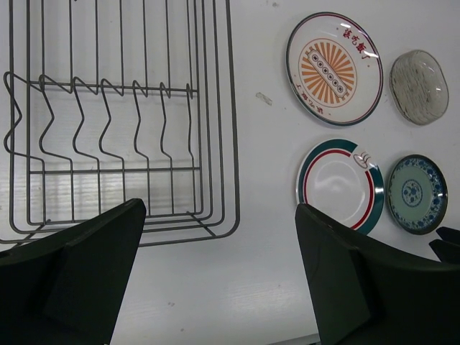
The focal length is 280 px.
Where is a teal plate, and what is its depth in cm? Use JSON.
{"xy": [417, 187], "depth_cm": 54.3}
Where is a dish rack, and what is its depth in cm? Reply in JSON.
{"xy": [120, 86], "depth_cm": 38.2}
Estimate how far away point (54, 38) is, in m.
0.36
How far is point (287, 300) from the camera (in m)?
0.44
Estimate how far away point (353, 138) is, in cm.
50.6
